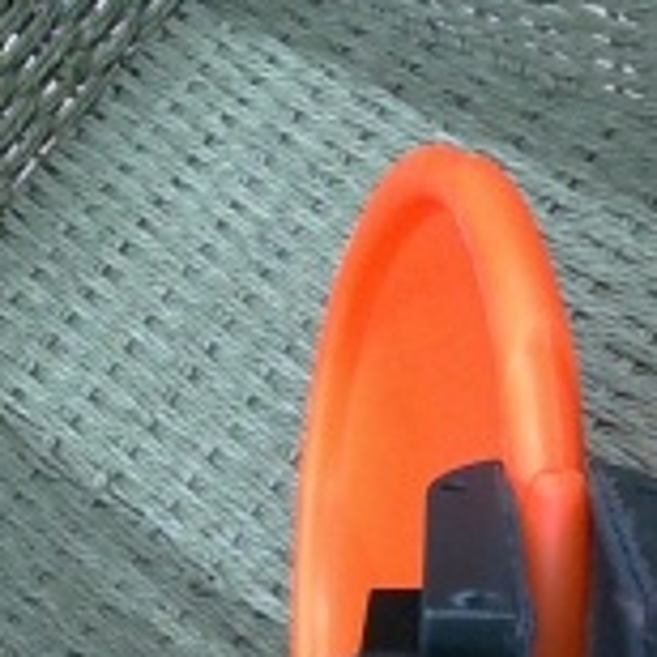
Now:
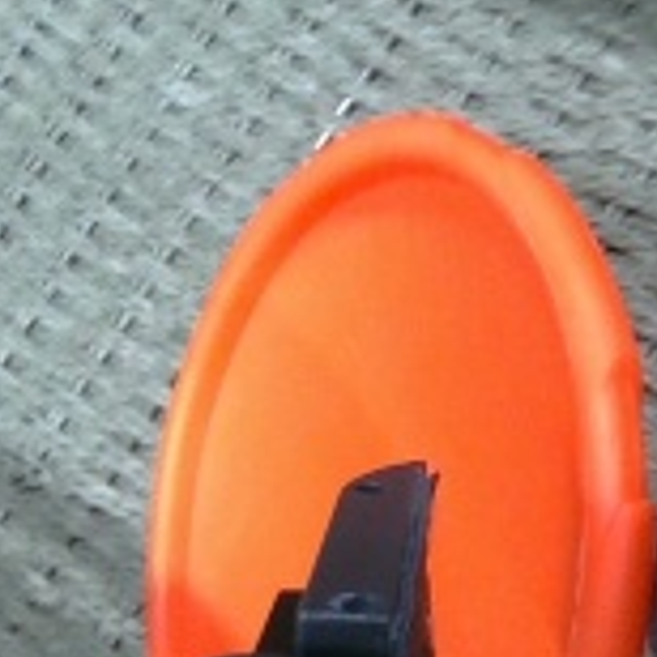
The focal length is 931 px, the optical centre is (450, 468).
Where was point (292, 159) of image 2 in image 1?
hidden
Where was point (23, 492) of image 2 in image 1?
[199, 596]
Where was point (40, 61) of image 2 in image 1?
[233, 232]
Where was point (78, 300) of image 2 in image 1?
[255, 435]
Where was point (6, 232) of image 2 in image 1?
[196, 373]
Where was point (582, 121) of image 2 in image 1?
out of view
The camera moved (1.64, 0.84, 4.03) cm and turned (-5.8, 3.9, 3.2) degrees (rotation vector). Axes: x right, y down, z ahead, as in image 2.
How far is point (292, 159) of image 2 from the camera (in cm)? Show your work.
In image 1: hidden, so can't triangulate
Depth: about 24.0 cm
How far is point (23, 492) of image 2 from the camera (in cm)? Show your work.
In image 1: (199, 596)
Lens distortion: small
With the camera's turn undone = (199, 596) rotated by (5.8, -3.9, -3.2) degrees = (137, 518)
Shift in x = 137 - 23 = 114 px
Pixels from centre = 137 - 450 = -313 px
Depth = (focal length * move right - pixels from centre * move ahead) / shift = (931 * 1.64 - (-313) * 4.03) / 114 = (1526.84 - (-1261.39)) / 114 = 2788.23 / 114 = 24.5 cm
